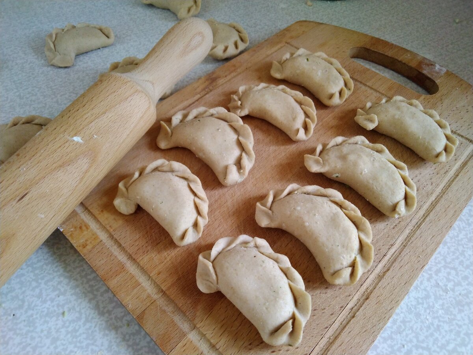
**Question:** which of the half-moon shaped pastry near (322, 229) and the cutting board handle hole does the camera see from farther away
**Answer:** The cutting board handle hole.

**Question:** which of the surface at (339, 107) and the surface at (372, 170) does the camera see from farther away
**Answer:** The surface at (339, 107).

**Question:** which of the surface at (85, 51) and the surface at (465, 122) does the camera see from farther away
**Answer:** The surface at (85, 51).

